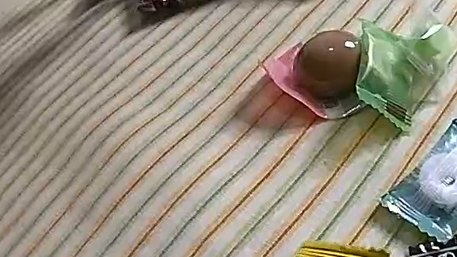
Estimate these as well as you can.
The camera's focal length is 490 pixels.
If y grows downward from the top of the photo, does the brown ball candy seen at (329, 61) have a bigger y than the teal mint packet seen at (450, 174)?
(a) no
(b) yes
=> (a)
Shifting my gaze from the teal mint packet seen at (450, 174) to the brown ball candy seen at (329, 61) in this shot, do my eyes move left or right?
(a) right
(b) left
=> (b)
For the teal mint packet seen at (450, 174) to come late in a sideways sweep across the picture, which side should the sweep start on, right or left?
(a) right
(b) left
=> (b)
